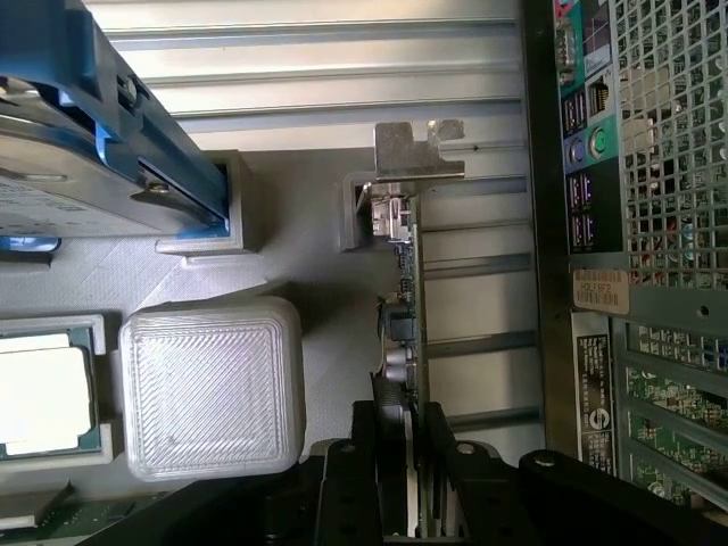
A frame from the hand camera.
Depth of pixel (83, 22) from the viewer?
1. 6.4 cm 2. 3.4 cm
1. 6.4 cm
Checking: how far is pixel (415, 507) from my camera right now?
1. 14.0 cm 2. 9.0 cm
1. 14.0 cm
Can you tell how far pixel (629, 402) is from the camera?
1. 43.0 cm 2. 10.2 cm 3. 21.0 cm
3. 21.0 cm
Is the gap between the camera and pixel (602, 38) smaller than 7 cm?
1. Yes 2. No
2. No
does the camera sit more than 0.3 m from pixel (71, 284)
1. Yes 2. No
2. No
